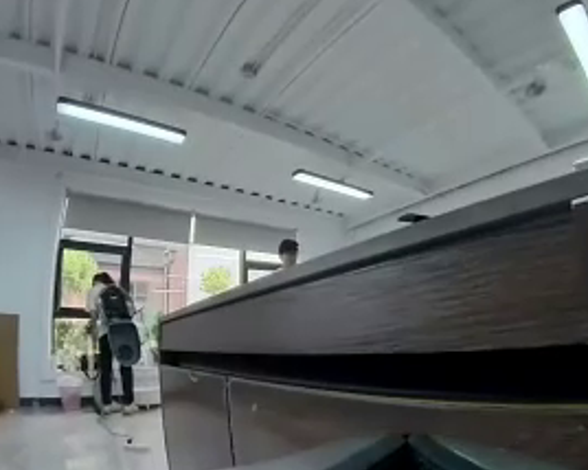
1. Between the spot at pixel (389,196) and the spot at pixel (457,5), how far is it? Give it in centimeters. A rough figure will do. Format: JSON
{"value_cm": 315}
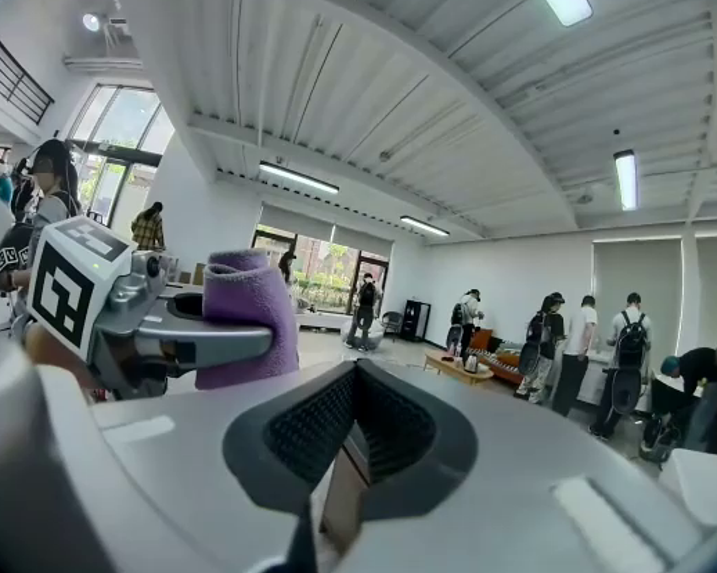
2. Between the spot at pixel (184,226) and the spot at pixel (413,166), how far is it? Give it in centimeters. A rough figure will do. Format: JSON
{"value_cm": 429}
